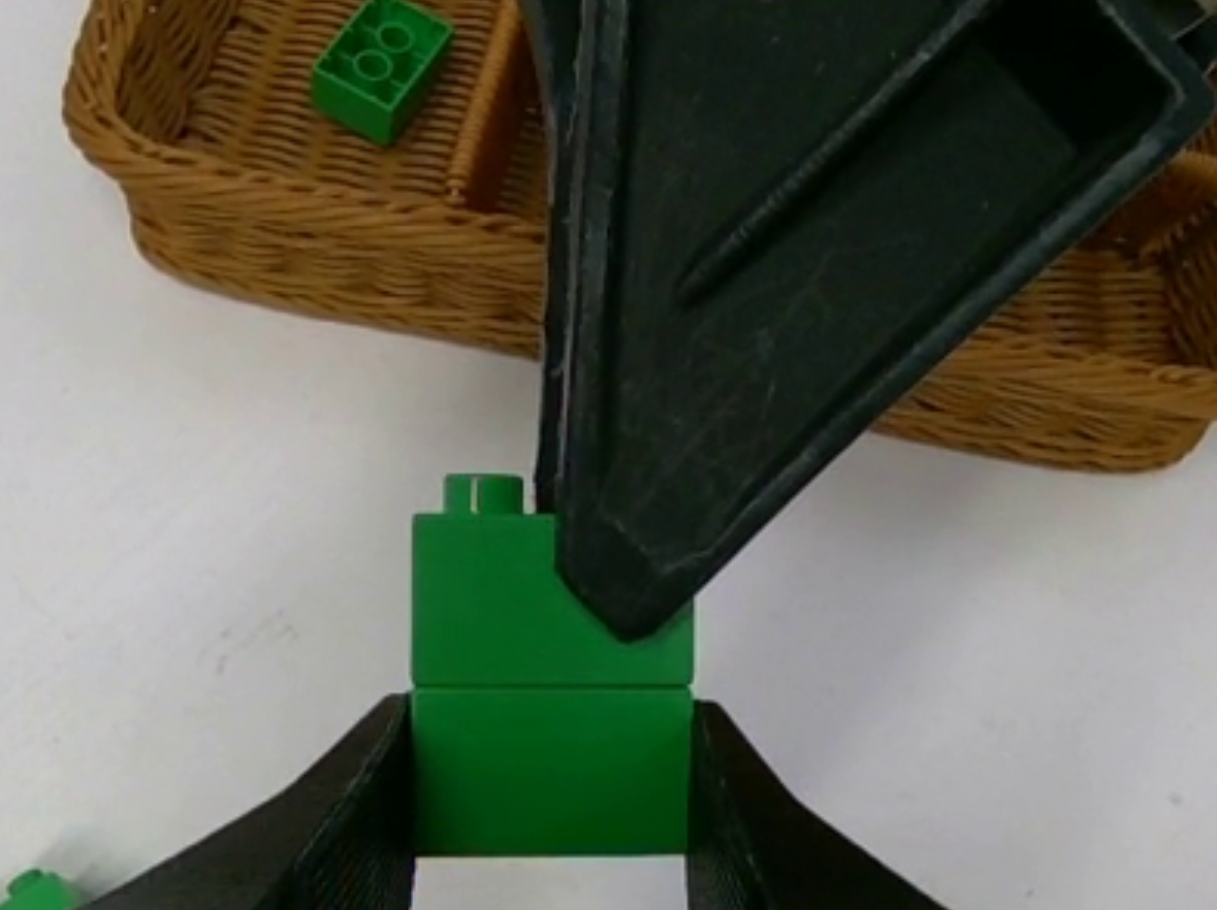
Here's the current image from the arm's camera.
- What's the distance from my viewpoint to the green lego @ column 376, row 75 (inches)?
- That's 16.8 inches.
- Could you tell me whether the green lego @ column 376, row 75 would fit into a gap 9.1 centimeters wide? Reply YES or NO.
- YES.
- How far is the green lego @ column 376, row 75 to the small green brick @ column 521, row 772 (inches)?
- approx 14.2 inches
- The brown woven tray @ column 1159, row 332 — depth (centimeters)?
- Looks like 44.3 centimeters.
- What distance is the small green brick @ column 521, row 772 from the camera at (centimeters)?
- About 13.3 centimeters.
